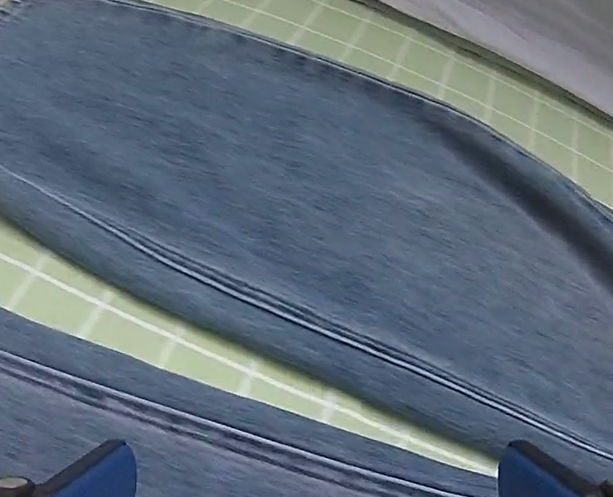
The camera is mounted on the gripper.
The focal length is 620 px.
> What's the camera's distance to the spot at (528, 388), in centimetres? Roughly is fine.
About 31 centimetres.
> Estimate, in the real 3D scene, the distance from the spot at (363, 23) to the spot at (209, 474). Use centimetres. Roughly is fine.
Around 39 centimetres, point to point.
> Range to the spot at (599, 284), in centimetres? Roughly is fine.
38 centimetres from the camera.
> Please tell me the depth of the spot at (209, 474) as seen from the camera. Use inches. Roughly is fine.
10 inches.
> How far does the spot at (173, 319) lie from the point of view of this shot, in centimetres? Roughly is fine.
Looks like 30 centimetres.
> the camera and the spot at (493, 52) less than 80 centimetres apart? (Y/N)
Y
